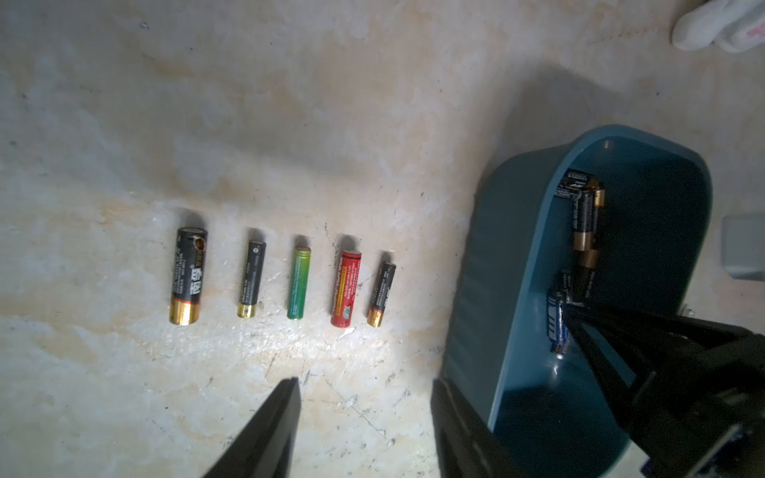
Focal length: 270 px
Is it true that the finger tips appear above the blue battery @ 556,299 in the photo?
no
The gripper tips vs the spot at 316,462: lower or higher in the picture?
higher
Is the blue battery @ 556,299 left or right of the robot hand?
right
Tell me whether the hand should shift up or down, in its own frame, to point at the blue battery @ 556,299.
down
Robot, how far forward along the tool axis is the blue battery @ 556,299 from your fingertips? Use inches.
about 5.1 inches
